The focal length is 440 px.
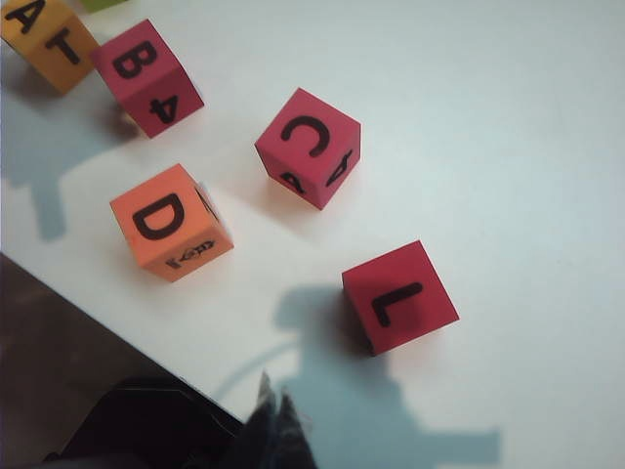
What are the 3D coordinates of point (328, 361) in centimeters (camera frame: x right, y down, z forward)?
(0.7, 8.5, 29.5)

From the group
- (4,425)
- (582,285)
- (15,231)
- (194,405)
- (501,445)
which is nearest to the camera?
(501,445)

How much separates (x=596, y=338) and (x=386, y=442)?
0.150 m

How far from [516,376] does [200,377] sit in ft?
0.673

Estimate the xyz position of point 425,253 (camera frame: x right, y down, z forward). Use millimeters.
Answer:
(63, 12, 260)

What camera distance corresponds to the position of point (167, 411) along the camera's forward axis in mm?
909

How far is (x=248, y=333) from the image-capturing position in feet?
0.999

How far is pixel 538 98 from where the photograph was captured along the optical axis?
33.7 centimetres

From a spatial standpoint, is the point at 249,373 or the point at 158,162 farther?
the point at 158,162

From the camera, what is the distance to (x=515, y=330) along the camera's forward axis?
11.49 inches

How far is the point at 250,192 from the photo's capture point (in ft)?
1.097

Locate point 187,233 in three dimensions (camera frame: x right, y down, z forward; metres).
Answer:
(-0.081, 0.000, 0.274)

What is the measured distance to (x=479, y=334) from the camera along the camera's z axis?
0.293 m

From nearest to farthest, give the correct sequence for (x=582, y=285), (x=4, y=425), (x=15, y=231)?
(x=582, y=285)
(x=15, y=231)
(x=4, y=425)

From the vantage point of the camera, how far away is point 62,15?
33.1 centimetres

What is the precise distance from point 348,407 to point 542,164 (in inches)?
8.61

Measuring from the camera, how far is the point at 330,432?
283 millimetres

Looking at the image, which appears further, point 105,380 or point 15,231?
point 105,380

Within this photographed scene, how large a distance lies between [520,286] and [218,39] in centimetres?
30.7

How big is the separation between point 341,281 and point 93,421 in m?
0.840

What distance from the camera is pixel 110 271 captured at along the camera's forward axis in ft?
1.065

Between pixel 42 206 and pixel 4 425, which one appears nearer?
pixel 42 206

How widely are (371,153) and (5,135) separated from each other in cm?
29.9
